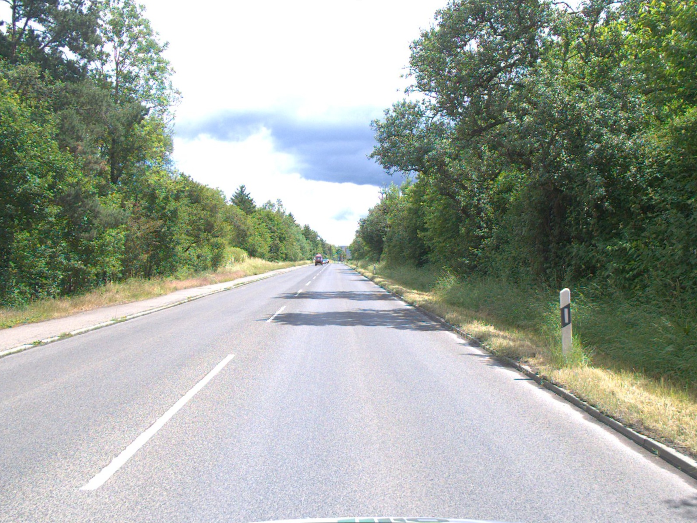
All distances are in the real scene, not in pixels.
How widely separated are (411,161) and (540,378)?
68.8ft

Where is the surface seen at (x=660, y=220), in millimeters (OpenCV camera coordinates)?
(6638, -827, 14876)

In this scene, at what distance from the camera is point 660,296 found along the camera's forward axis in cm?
1270

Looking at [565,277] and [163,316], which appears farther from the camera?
[163,316]

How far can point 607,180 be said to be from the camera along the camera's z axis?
1641cm

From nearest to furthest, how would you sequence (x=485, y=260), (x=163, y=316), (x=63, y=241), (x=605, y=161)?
(x=605, y=161), (x=163, y=316), (x=63, y=241), (x=485, y=260)

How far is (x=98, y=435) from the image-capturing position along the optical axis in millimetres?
6228

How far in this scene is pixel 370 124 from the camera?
105 feet

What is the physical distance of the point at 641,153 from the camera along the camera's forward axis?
15.7 metres

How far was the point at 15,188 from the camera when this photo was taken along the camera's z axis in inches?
723

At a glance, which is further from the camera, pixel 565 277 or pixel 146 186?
pixel 146 186

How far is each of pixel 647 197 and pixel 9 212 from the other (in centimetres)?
1566

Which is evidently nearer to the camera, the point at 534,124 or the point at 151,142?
the point at 534,124

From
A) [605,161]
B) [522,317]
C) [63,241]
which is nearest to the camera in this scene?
[605,161]

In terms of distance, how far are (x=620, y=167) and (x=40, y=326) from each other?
14.6m

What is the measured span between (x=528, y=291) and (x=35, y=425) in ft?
45.1

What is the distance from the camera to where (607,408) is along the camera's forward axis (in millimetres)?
6999

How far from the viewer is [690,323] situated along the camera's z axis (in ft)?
34.6

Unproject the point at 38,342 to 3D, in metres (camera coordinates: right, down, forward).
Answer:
(-6.43, 1.59, 14.65)

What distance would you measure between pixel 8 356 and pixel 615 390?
10.5 metres

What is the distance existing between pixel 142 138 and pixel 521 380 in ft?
97.7

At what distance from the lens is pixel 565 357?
9.29 m

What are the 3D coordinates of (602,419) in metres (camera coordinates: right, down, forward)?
(2.46, 1.46, 6.79)
